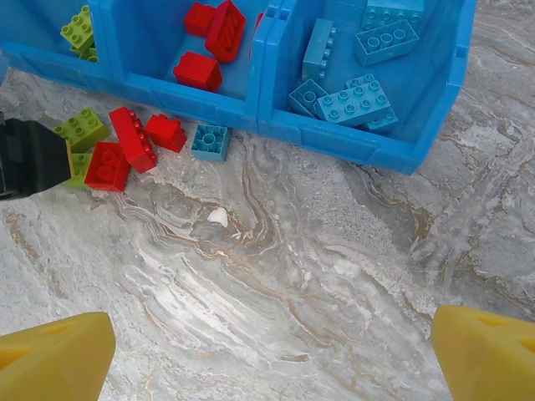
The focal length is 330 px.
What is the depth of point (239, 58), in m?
0.391
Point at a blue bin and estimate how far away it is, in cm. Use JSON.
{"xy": [142, 39], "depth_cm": 33.3}
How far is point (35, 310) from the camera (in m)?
0.306
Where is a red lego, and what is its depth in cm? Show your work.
Position in the image: (140, 154)
Edges: (119, 109), (147, 170)
Span in the image = √((147 - 119)² + (170 - 109)²) = 67 px
Real span ≈ 7.0 cm
Depth = focal length × real span / span in the image = 330 × 7.0 / 67 = 34.5 cm
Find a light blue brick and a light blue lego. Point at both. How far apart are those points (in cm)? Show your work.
Light blue brick: at (387, 42), depth ≈ 36.1 cm
Light blue lego: at (320, 43), depth ≈ 35.3 cm
Difference across the image ≈ 7.6 cm
Depth difference = 36.1 - 35.3 = 0.8 cm
Total distance = √(difference across the image² + depth difference²) = √(7.6² + 0.8²) = 7.6 cm
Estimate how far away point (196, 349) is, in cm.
28.9
